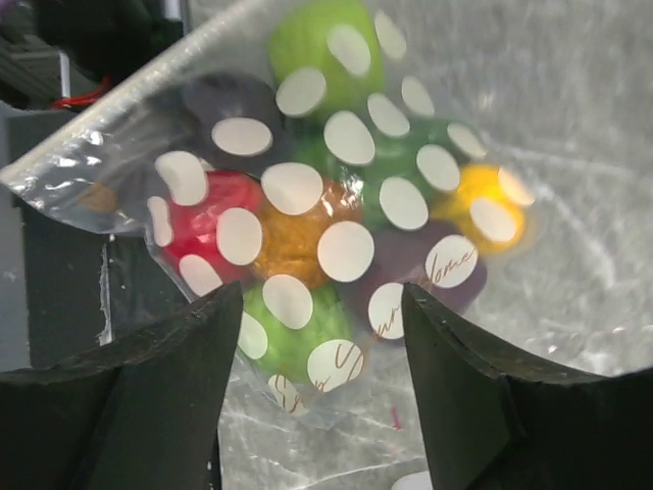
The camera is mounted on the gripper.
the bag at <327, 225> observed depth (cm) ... 19.3
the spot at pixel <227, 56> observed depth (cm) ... 25.8
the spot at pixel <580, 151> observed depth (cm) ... 31.5
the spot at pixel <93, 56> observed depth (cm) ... 25.8
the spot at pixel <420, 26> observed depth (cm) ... 31.4
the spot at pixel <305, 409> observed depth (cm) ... 21.4
